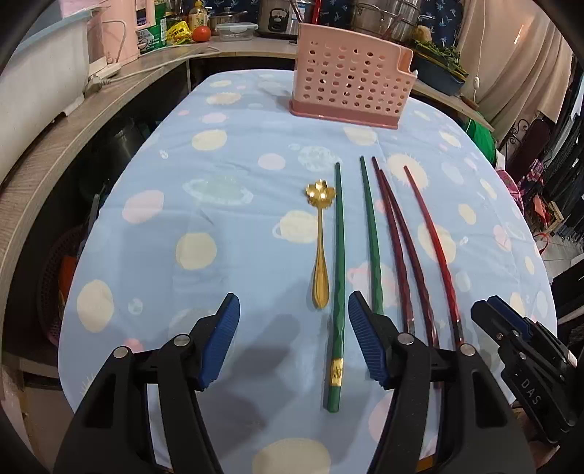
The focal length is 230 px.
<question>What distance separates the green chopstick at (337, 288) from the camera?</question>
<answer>The green chopstick at (337, 288) sits 16.4 cm from the camera.</answer>
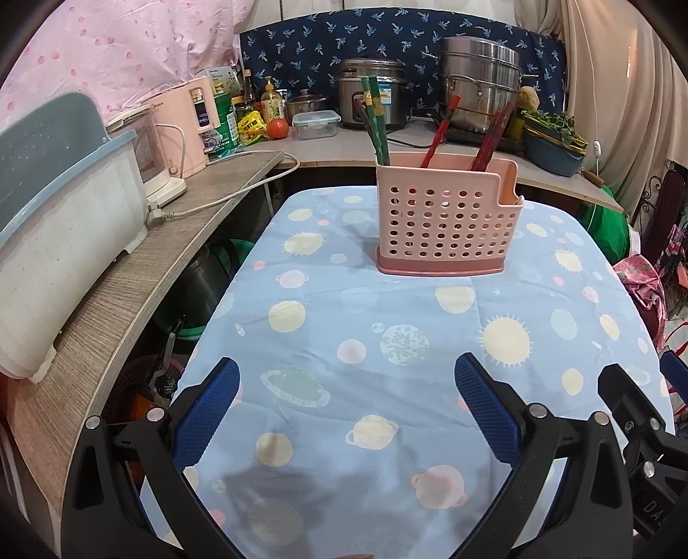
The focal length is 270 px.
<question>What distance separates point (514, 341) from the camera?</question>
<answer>Point (514, 341) sits 24.9 cm from the camera.</answer>
